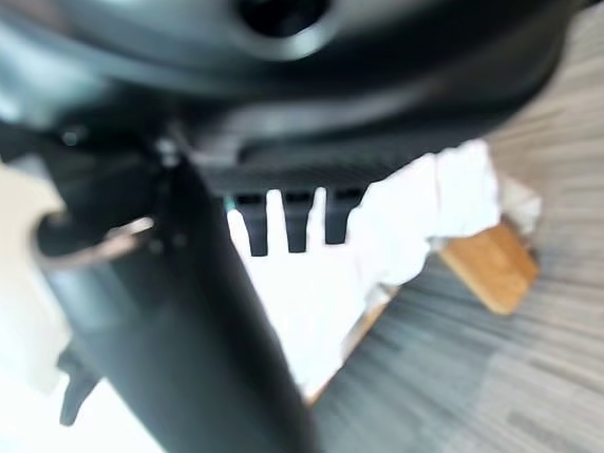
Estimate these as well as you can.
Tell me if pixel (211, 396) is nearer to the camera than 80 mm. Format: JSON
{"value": true}

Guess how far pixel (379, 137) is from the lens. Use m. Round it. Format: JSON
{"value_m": 0.06}

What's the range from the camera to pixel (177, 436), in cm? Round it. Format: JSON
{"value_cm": 7}

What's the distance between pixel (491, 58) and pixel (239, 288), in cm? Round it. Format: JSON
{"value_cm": 6}

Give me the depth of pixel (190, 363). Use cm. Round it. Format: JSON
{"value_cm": 6}

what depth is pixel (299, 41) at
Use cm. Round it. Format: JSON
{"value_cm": 4}

